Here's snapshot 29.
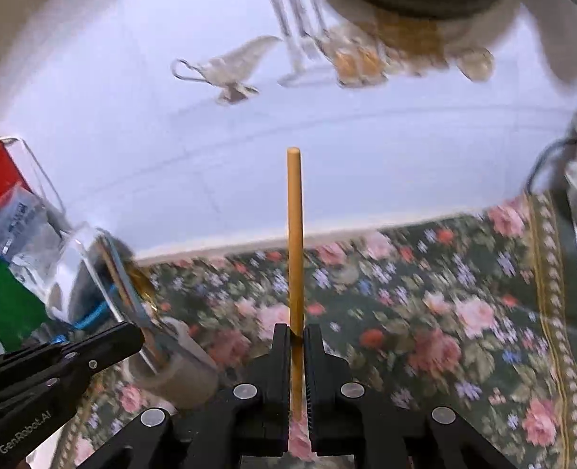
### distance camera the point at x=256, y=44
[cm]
27.5

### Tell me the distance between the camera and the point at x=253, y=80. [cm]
30.5

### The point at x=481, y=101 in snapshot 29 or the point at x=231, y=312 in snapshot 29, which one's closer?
point at x=481, y=101 in snapshot 29

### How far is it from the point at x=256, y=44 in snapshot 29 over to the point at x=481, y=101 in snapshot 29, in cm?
26.7

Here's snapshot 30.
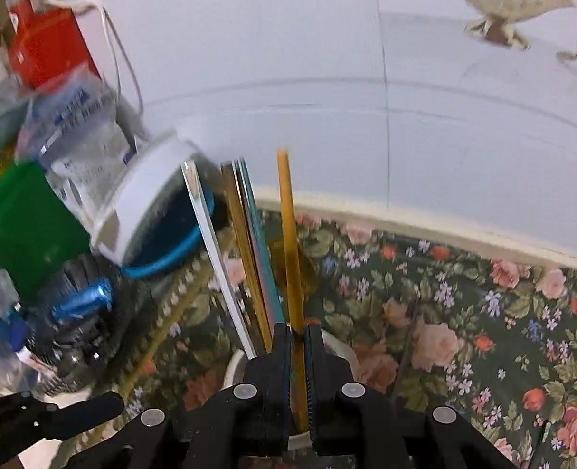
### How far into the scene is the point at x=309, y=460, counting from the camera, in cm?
20.4

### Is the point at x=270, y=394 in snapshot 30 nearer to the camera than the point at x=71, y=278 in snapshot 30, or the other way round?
point at x=270, y=394 in snapshot 30

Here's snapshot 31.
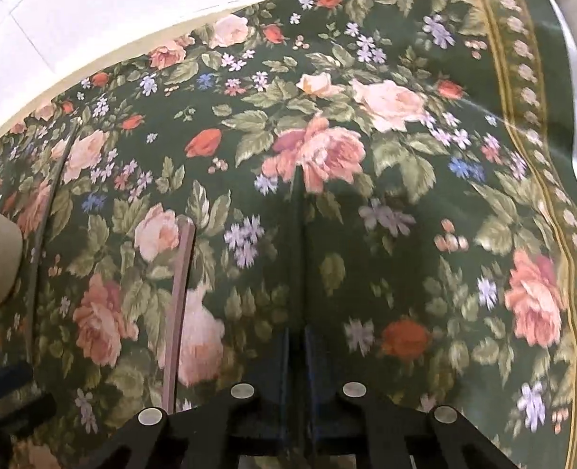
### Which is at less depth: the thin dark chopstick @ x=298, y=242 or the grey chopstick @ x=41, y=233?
thin dark chopstick

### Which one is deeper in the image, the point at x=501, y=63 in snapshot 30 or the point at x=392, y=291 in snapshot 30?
point at x=392, y=291 in snapshot 30

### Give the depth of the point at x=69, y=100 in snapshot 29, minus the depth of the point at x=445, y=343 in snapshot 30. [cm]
7.5

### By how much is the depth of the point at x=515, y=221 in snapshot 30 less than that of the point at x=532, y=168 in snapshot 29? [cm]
4.8

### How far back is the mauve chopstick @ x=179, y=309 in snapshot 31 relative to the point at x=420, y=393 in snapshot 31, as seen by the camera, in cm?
3.7

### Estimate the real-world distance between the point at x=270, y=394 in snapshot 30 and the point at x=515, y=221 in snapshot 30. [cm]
31.6

